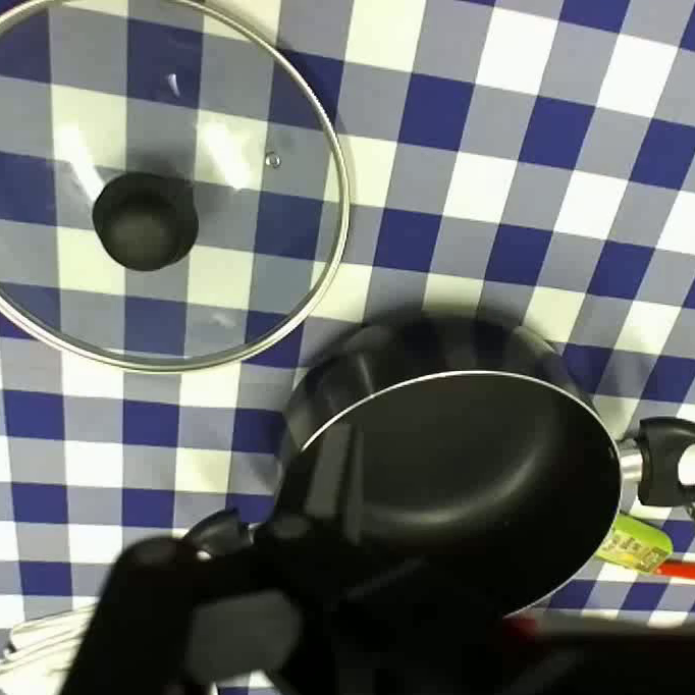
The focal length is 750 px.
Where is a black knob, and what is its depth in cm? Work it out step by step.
Position in the image: (142, 212)
Edges: (144, 173), (144, 270)
Span in the image = 270 - 173 = 97 px
Actual span ≈ 5.5 cm
Depth = focal length · actual span / span in the image = 750 · 5.5 / 97 = 42.5 cm
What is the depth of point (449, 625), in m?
0.089
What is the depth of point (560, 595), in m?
0.749
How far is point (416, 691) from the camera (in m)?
0.087
